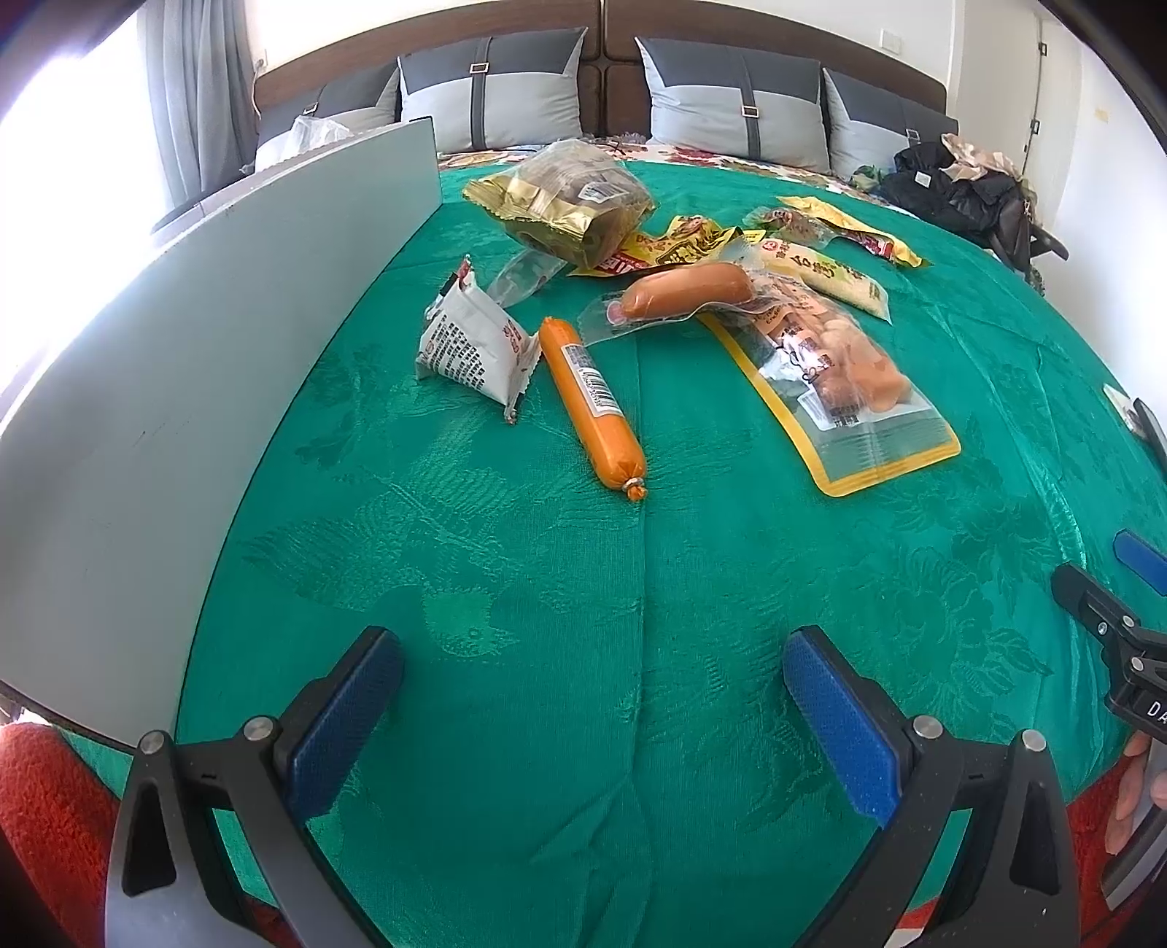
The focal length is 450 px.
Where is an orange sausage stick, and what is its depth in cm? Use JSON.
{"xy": [610, 443], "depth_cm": 13.9}
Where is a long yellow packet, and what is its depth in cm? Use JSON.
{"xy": [816, 208], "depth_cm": 32.6}
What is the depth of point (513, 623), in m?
0.12
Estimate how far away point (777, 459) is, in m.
0.15
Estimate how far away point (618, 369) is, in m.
0.18
